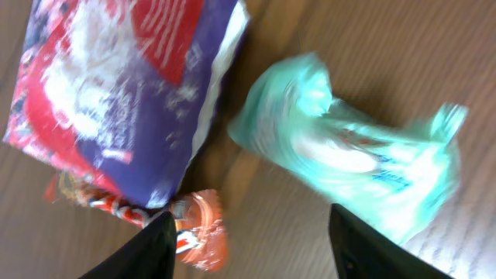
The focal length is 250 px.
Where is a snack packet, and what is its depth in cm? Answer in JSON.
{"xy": [126, 61], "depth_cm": 13.0}
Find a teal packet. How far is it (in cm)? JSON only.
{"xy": [381, 169], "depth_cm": 12.9}
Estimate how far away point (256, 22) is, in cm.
17.5
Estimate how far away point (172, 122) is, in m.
0.135
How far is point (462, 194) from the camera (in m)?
0.149
